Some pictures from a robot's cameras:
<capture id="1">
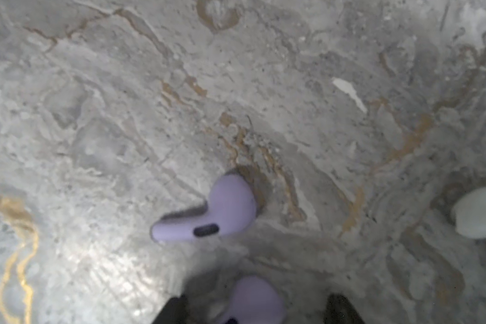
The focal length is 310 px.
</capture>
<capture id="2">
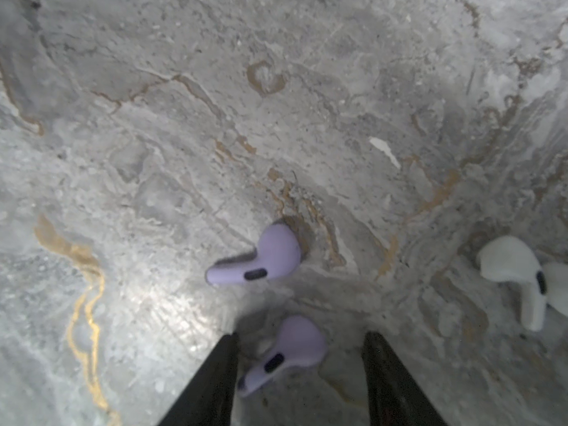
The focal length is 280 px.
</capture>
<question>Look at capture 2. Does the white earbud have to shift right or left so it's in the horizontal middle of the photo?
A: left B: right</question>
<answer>A: left</answer>
